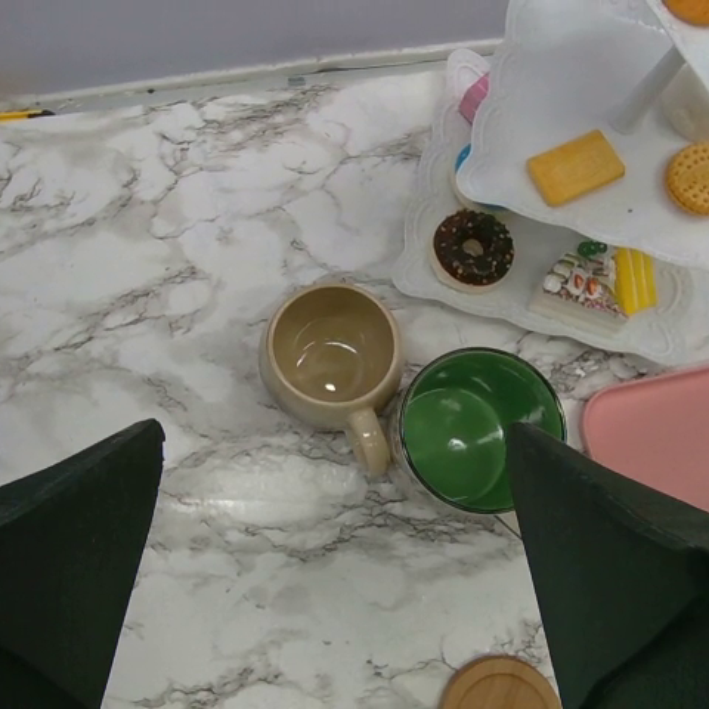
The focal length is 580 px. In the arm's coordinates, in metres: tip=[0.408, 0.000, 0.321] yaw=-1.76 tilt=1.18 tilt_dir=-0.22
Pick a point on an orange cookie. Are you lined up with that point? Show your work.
Orange cookie: at (706, 180)
Where the gripper would land if lowered straight down: (323, 505)
Error right in the image ≈ 0.240 m
Error up in the image ≈ 0.191 m
Image right, in the arm's axes = (cos(yaw), sin(yaw)) = (cos(-1.76), sin(-1.76)) = (-0.188, -0.982)
Image up, in the arm's axes = (-sin(yaw), cos(yaw)) = (0.982, -0.188)
Move = error right × image right + error up × image up = 0.240 × (-0.188, -0.982) + 0.191 × (0.982, -0.188) = (0.142, -0.272) m
Target = tip + move = (0.408, 0.000) + (0.142, -0.272) = (0.550, -0.272) m
Length of the move = √(0.142² + (-0.272)²) = 0.307 m
Lined up (within 0.02 m)? 0.307 ≥ 0.02, so no
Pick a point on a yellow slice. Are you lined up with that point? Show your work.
Yellow slice: at (635, 294)
Where the gripper would land if lowered straight down: (323, 505)
Error right in the image ≈ 0.256 m
Error up in the image ≈ 0.167 m
Image right, in the arm's axes = (cos(yaw), sin(yaw)) = (cos(-1.76), sin(-1.76)) = (-0.188, -0.982)
Image up, in the arm's axes = (-sin(yaw), cos(yaw)) = (0.982, -0.188)
Move = error right × image right + error up × image up = 0.256 × (-0.188, -0.982) + 0.167 × (0.982, -0.188) = (0.116, -0.283) m
Target = tip + move = (0.408, 0.000) + (0.116, -0.283) = (0.524, -0.283) m
Length of the move = √(0.116² + (-0.283)²) = 0.306 m
Lined up (within 0.02 m)? 0.306 ≥ 0.02, so no
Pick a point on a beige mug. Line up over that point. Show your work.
Beige mug: at (330, 350)
Where the gripper would land if lowered straight down: (323, 505)
Error right in the image ≈ 0.003 m
Error up in the image ≈ 0.115 m
Image right, in the arm's axes = (cos(yaw), sin(yaw)) = (cos(-1.76), sin(-1.76)) = (-0.188, -0.982)
Image up, in the arm's axes = (-sin(yaw), cos(yaw)) = (0.982, -0.188)
Move = error right × image right + error up × image up = 0.003 × (-0.188, -0.982) + 0.115 × (0.982, -0.188) = (0.112, -0.025) m
Target = tip + move = (0.408, 0.000) + (0.112, -0.025) = (0.520, -0.025) m
Length of the move = √(0.112² + (-0.025)²) = 0.115 m
Lined up already (within 0.02 m)? 0.115 ≥ 0.02, so no
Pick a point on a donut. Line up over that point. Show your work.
Donut: at (474, 250)
Where the gripper would land if lowered straight down: (323, 505)
Error right in the image ≈ 0.120 m
Error up in the image ≈ 0.199 m
Image right, in the arm's axes = (cos(yaw), sin(yaw)) = (cos(-1.76), sin(-1.76)) = (-0.188, -0.982)
Image up, in the arm's axes = (-sin(yaw), cos(yaw)) = (0.982, -0.188)
Move = error right × image right + error up × image up = 0.120 × (-0.188, -0.982) + 0.199 × (0.982, -0.188) = (0.173, -0.155) m
Target = tip + move = (0.408, 0.000) + (0.173, -0.155) = (0.581, -0.155) m
Length of the move = √(0.173² + (-0.155)²) = 0.232 m
Lined up already (within 0.02 m)? 0.232 ≥ 0.02, so no
